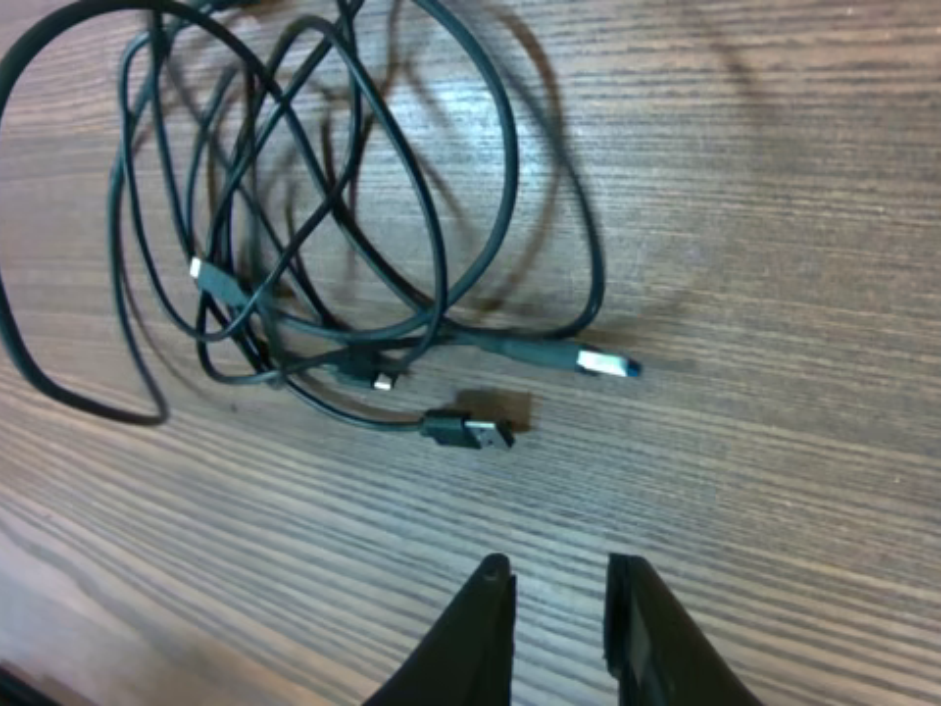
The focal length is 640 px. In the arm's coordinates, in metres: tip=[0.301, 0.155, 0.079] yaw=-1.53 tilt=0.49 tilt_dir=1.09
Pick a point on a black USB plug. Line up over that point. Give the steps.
Black USB plug: at (449, 428)
Going straight down, the gripper lands at: (709, 421)
Offset right in the image ≈ -0.084 m
Offset up in the image ≈ -0.013 m
Image right, in the arm's axes = (cos(yaw), sin(yaw)) = (cos(-1.53), sin(-1.53)) = (0.041, -0.999)
Image up, in the arm's axes = (-sin(yaw), cos(yaw)) = (0.999, 0.041)
Move = offset right × image right + offset up × image up = -0.084 × (0.041, -0.999) + (-0.013) × (0.999, 0.041) = (-0.016, 0.083) m
New position = tip + move = (0.301, 0.155) + (-0.016, 0.083) = (0.285, 0.238) m
Distance to move = √((-0.016)² + 0.083²) = 0.085 m
Lined up already (within 0.02 m)? 0.085 ≥ 0.02, so no
